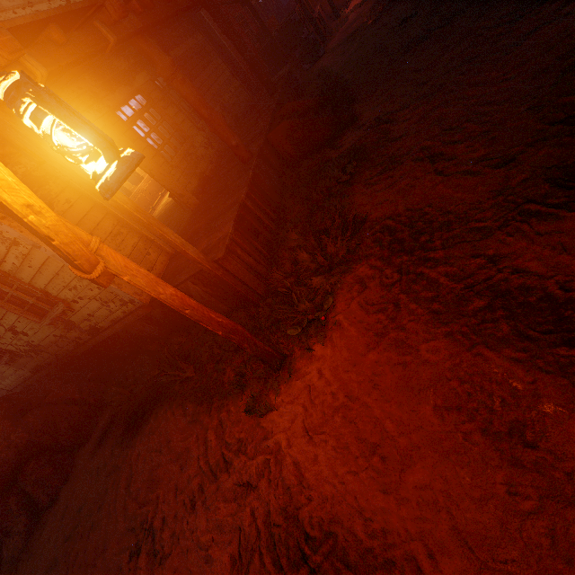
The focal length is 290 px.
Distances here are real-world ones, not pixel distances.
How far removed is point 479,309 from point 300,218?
3429 millimetres

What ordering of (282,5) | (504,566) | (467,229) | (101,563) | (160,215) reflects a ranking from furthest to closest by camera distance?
1. (282,5)
2. (160,215)
3. (101,563)
4. (467,229)
5. (504,566)

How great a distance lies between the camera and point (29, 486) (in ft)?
17.9

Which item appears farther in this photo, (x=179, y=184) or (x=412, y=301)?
(x=179, y=184)

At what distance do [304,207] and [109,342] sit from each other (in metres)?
5.35

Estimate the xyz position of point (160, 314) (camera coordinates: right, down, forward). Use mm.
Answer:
(-2283, 492, 5164)

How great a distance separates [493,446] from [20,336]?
8.82 m

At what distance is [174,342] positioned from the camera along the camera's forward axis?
5.64 m

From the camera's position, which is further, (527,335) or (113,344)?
(113,344)

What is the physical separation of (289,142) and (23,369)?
9775 mm

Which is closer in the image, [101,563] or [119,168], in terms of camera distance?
[119,168]

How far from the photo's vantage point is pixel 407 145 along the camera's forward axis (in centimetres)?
426

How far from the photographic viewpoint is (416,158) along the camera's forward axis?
3.95 meters

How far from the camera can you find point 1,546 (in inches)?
226

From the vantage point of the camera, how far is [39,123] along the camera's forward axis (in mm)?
969

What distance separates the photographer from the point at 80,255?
76.5 inches

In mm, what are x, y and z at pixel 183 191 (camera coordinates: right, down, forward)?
(-2319, -2139, 6426)

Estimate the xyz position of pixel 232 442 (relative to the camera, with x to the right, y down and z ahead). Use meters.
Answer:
(-0.63, 1.76, 3.26)

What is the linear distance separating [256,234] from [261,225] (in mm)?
329

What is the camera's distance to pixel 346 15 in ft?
44.0

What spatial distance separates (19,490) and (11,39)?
24.4 ft

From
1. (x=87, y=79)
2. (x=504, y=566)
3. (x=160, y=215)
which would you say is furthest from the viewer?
(x=160, y=215)

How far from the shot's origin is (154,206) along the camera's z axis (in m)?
12.0
